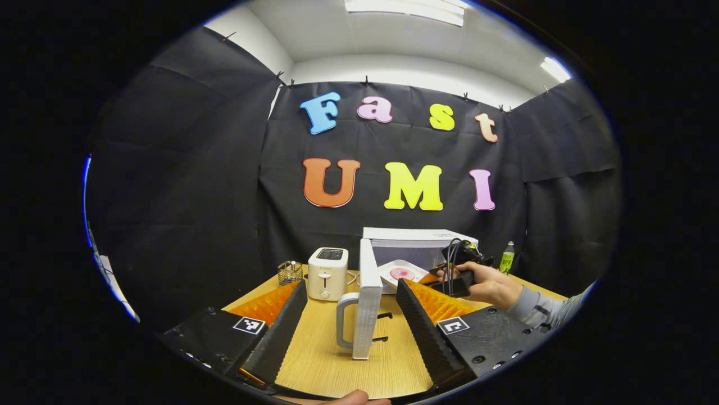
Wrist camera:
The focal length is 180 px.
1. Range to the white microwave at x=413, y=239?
The depth is 20.7 in.
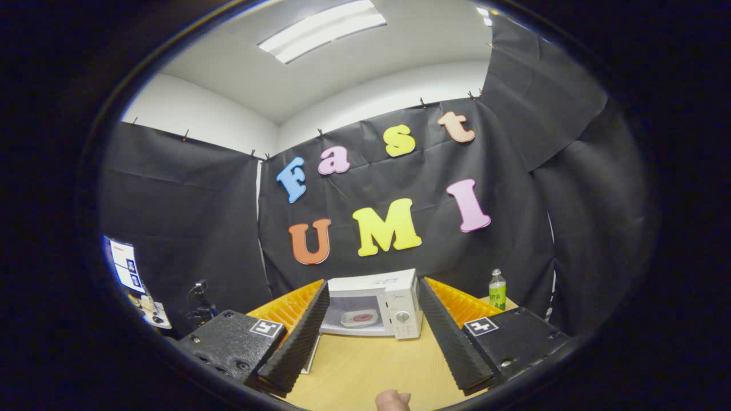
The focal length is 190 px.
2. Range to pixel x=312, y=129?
The depth is 74.1 in.
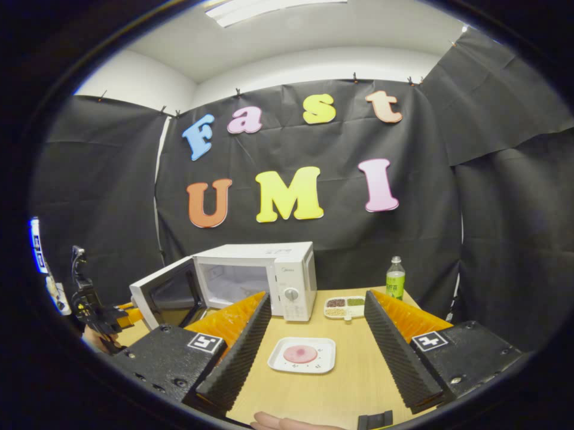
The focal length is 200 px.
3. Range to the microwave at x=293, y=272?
The depth is 21.1 in.
